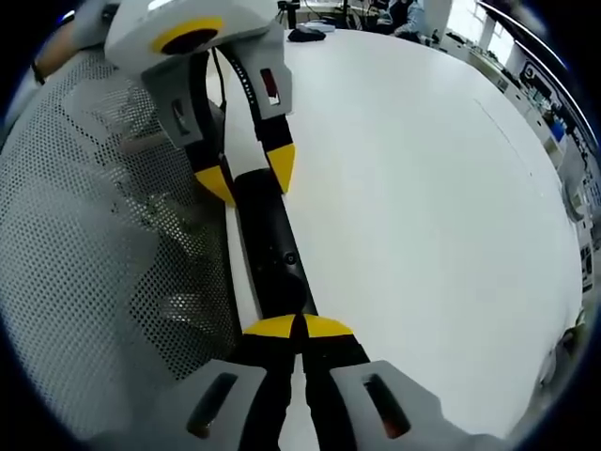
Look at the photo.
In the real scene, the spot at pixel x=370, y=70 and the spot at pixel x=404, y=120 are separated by 162 mm, point to point.
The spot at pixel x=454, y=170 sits 183 mm from the camera.
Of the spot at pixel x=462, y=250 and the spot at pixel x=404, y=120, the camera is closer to the spot at pixel x=462, y=250.
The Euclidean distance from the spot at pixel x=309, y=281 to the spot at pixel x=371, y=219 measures 75 mm.
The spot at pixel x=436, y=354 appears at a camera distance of 117 mm.
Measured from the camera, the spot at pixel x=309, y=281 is 150 mm away.
